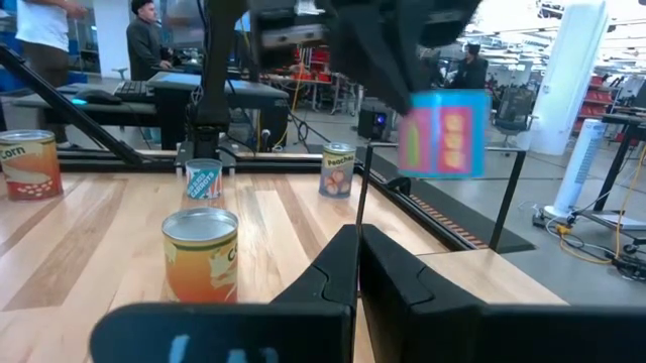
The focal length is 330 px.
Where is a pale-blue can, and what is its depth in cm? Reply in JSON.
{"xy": [444, 132], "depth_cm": 21.2}
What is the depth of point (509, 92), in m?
4.557
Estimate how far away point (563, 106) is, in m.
4.123
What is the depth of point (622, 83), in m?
4.343
